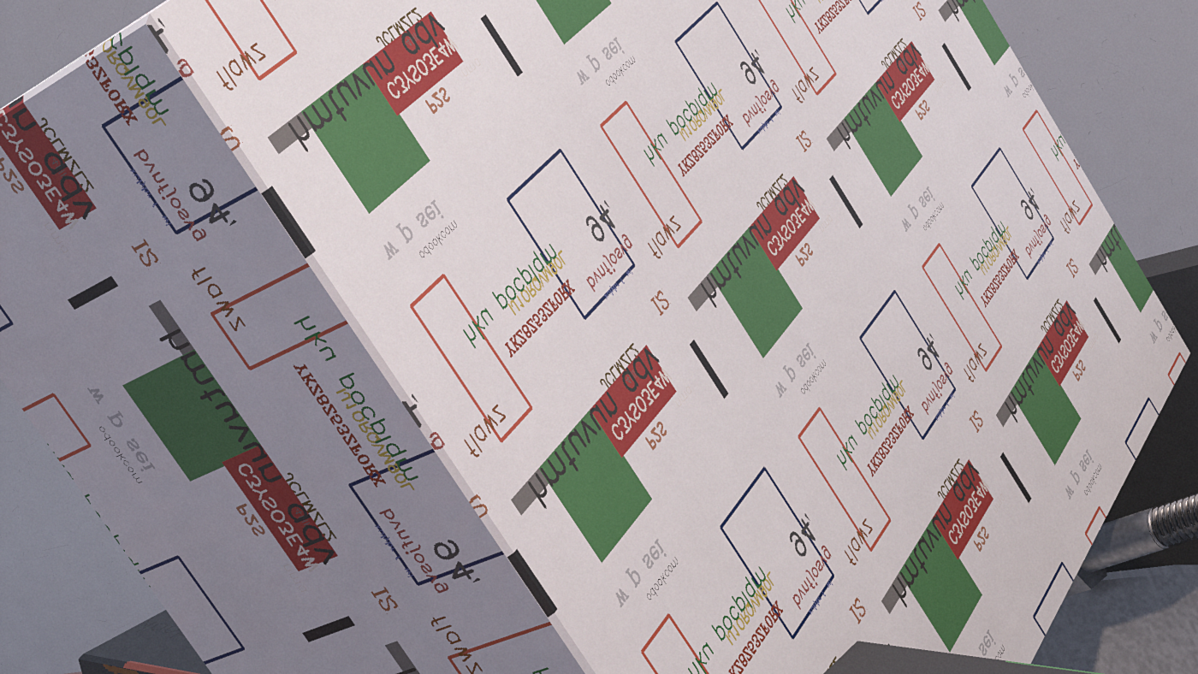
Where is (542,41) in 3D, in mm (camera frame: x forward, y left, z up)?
(352, 8, 43)

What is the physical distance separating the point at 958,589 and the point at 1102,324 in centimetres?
8.6

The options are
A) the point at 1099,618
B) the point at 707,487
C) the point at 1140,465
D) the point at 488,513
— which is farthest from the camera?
the point at 1140,465

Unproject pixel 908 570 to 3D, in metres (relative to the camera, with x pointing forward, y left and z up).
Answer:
(0.379, -0.048, -0.037)

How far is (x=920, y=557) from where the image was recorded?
1.255ft

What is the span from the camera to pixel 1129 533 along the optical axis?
437 mm

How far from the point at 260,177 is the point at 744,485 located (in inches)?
3.66

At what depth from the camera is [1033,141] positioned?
0.46 metres

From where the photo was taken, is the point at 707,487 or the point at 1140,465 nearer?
the point at 707,487

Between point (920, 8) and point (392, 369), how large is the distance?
17.0 cm

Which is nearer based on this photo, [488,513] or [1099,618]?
[488,513]

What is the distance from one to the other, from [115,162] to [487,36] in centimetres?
6.1

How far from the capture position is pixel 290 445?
32.0cm

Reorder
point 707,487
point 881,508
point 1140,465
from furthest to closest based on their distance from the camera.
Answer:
point 1140,465, point 881,508, point 707,487

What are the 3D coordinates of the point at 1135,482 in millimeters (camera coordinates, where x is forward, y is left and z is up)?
(511, -113, -31)

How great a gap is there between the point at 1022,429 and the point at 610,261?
10.4cm

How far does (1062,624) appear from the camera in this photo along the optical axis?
0.46 metres

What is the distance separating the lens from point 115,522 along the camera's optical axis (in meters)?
0.34

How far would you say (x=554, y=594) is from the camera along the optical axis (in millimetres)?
316

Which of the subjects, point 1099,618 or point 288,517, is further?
point 1099,618

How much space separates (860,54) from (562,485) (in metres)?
0.13

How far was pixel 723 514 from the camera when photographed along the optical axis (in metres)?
0.35

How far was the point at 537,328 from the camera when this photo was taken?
1.086 feet
